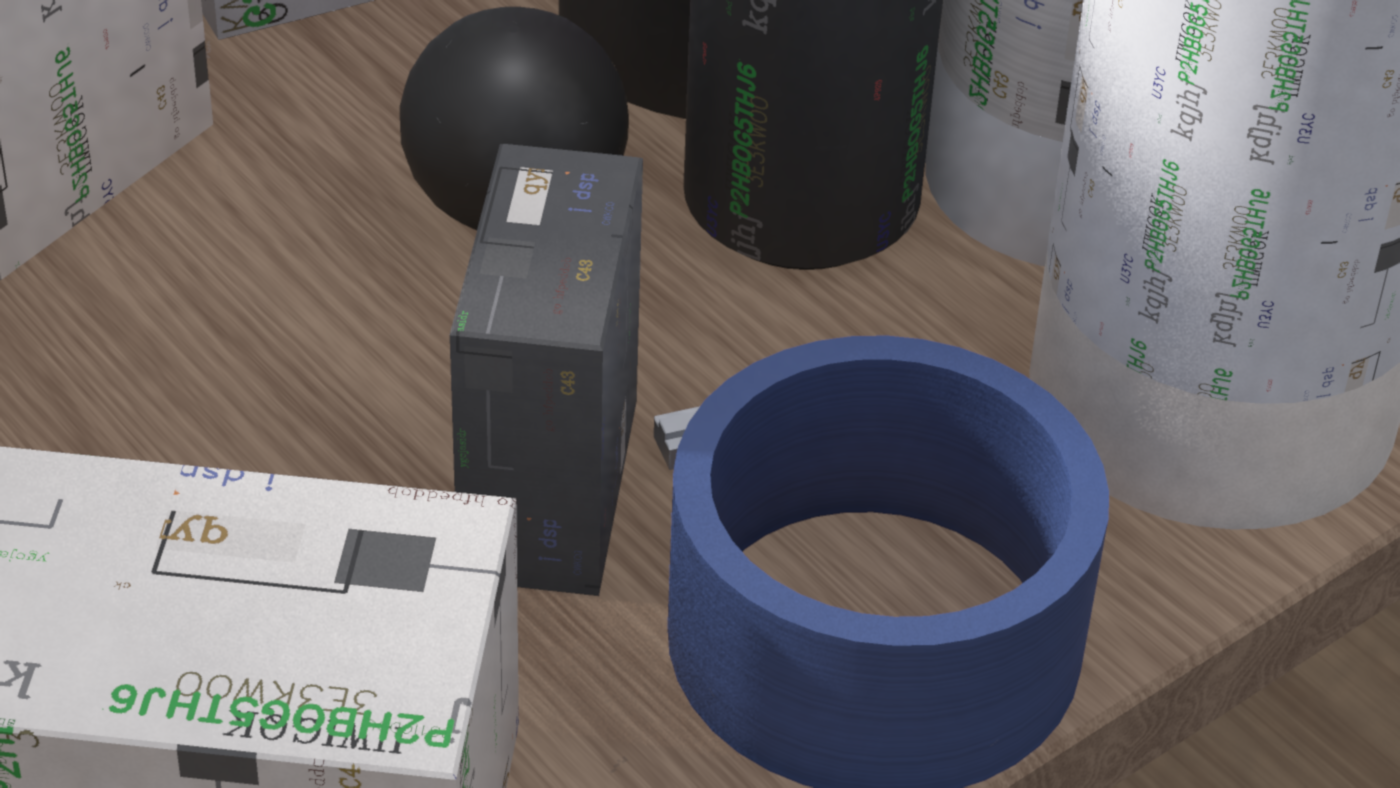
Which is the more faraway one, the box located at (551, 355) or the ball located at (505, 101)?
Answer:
the ball
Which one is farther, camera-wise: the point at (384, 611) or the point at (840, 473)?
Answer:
the point at (840, 473)
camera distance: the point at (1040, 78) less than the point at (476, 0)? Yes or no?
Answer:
yes
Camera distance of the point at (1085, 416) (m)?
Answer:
0.699 meters
